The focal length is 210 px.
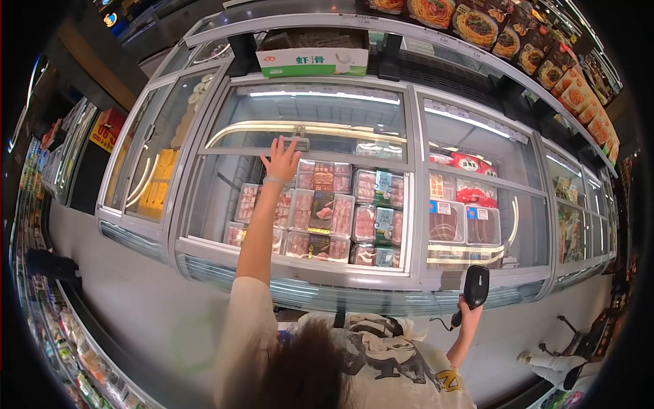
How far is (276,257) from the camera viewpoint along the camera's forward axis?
1.784ft

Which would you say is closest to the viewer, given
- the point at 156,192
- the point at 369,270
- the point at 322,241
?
the point at 369,270

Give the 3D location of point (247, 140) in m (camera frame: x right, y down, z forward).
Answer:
(-0.359, -0.291, 0.877)

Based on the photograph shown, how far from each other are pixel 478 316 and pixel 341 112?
82.9cm

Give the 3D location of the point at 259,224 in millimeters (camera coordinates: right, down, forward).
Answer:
(-129, 38, 387)

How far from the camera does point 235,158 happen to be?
32.43 inches

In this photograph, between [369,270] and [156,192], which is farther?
[156,192]

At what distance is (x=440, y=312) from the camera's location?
0.561 m

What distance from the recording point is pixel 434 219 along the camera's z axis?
75.8cm

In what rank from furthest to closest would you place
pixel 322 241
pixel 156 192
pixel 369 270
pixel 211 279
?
pixel 156 192 → pixel 322 241 → pixel 211 279 → pixel 369 270

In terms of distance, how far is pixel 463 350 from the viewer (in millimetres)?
304

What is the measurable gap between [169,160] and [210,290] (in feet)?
3.173

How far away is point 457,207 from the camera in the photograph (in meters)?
0.777

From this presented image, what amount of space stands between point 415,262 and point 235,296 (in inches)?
16.92

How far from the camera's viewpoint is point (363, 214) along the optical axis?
813mm

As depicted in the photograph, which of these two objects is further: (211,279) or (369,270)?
(211,279)

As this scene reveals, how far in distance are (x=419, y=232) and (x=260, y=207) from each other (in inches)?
15.68

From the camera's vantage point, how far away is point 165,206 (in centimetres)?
55.3

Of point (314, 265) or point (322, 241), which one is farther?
point (322, 241)

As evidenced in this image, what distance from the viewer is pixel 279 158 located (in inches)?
19.47

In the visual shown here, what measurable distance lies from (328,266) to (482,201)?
829mm

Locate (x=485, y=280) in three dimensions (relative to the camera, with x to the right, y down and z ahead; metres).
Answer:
(0.363, 0.171, 0.352)

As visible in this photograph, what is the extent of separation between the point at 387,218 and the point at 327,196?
9.79 inches
